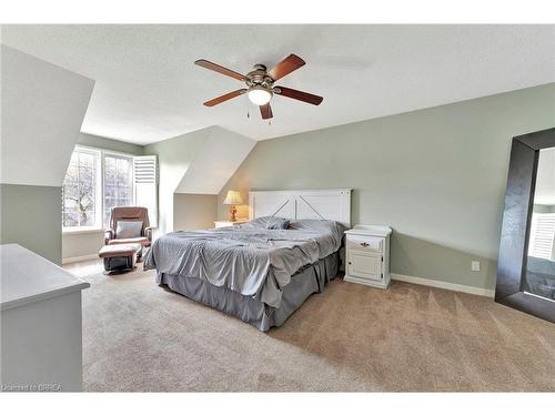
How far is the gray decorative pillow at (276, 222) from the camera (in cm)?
375.2
